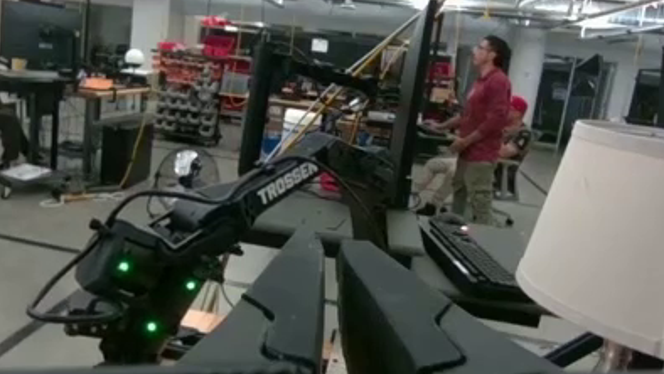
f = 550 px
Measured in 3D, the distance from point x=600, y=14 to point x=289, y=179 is 4.67 metres.
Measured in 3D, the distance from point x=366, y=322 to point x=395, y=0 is 4.69 metres.
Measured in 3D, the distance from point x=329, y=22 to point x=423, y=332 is 4.78 metres.
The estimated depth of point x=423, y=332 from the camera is 0.07 metres.
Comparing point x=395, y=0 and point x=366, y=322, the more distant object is point x=395, y=0.
